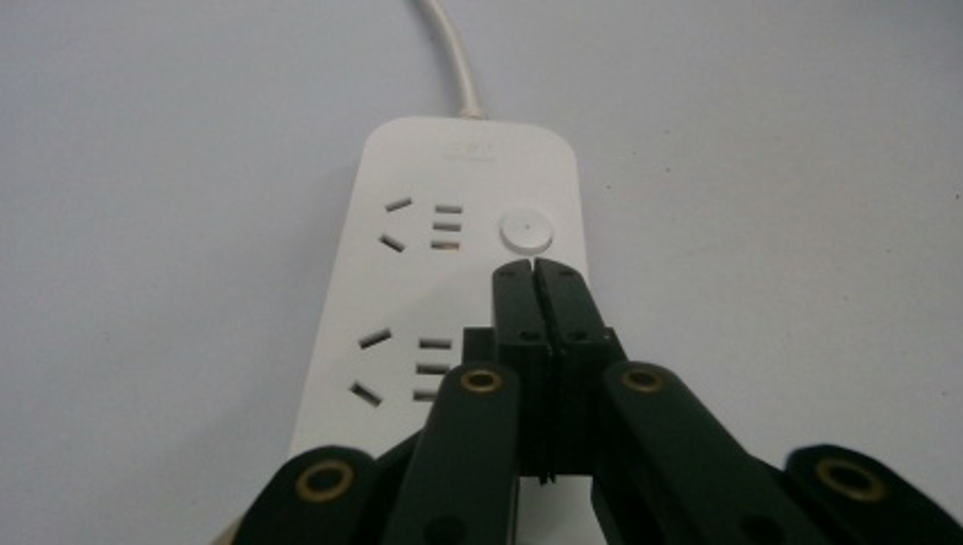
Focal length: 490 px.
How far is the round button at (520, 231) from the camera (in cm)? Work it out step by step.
True span ≈ 1.3 cm
Edges: (503, 231), (550, 231)
Apparent span = 550 - 503 = 47 px
Distance = focal length · true span / apparent span = 490 · 1.3 / 47 = 13.6 cm
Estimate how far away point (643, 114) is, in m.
0.218
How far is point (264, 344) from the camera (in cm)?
14.8
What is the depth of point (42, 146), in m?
0.187
